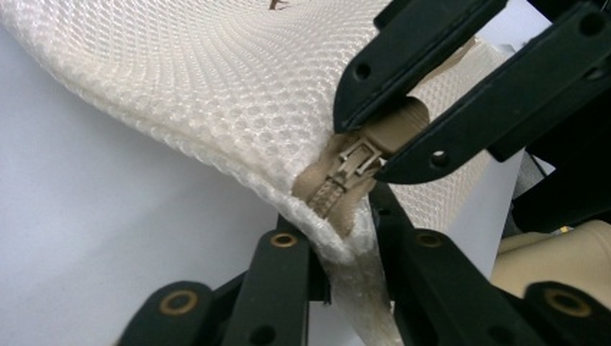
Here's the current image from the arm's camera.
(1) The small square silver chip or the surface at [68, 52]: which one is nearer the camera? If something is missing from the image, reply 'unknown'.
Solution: unknown
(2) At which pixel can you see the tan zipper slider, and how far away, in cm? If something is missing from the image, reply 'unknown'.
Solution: [349, 166], 6.4 centimeters
